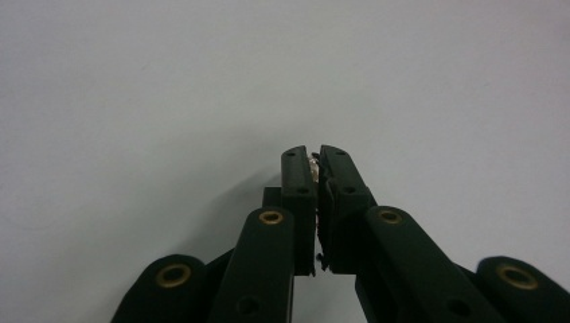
1. How far is it from the spot at pixel <342, 132> over to the spot at pixel <305, 205>?
A: 79 millimetres
B: 139 millimetres
A
2. Need the farther of the spot at pixel <389, 199> and the spot at pixel <74, 24> from the camera.
A: the spot at pixel <389, 199>
B: the spot at pixel <74, 24>
B
3. which one is more distant the spot at pixel <161, 93> or the spot at pixel <114, 197>
A: the spot at pixel <161, 93>
B: the spot at pixel <114, 197>
A
4. Tell me by how much the spot at pixel <550, 89> is farther from the camera than the spot at pixel <305, 205>.
A: 99 millimetres
B: 53 millimetres
A
5. Let me know whether the spot at pixel <342, 132> is farther from the camera than 200 millimetres.
A: No
B: Yes
A
6. Please determine how far apart the spot at pixel <389, 199> and the spot at pixel <114, 197> are.
A: 263 millimetres
B: 120 millimetres
C: 574 millimetres
B
